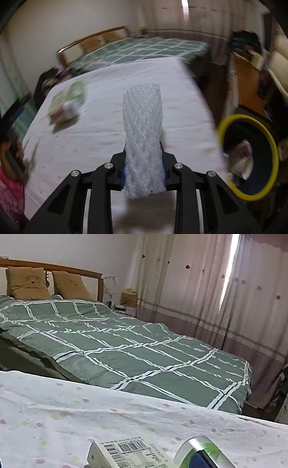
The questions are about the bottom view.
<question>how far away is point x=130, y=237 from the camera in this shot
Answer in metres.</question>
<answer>3.34</answer>
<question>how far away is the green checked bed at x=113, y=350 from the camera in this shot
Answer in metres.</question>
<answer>1.32</answer>
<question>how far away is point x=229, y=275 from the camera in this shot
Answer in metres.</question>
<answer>2.90</answer>
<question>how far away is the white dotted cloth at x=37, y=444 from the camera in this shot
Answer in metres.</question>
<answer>0.22</answer>
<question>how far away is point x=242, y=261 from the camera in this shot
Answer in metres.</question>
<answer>2.79</answer>
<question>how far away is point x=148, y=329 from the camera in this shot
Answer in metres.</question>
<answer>2.20</answer>
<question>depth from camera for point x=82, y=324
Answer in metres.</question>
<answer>1.78</answer>
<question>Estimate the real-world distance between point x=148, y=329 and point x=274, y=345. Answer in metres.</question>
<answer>1.72</answer>
